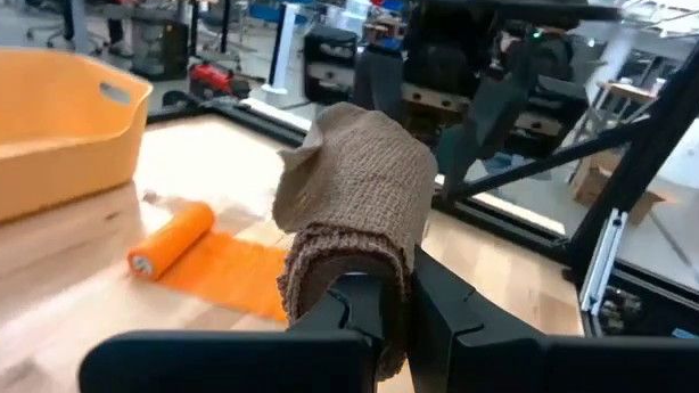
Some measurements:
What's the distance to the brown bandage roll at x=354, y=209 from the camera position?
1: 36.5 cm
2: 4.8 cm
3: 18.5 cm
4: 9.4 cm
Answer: 4: 9.4 cm
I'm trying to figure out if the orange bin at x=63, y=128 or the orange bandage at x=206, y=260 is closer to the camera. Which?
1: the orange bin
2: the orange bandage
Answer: 2: the orange bandage
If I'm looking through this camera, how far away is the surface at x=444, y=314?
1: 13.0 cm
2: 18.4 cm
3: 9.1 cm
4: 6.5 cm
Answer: 4: 6.5 cm
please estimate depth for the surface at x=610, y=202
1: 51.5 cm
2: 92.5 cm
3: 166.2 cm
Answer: 1: 51.5 cm
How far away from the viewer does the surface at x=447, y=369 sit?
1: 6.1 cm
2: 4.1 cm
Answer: 1: 6.1 cm
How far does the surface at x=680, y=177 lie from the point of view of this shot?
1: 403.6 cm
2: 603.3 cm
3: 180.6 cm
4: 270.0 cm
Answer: 1: 403.6 cm
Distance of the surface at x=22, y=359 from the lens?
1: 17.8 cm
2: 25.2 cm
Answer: 2: 25.2 cm
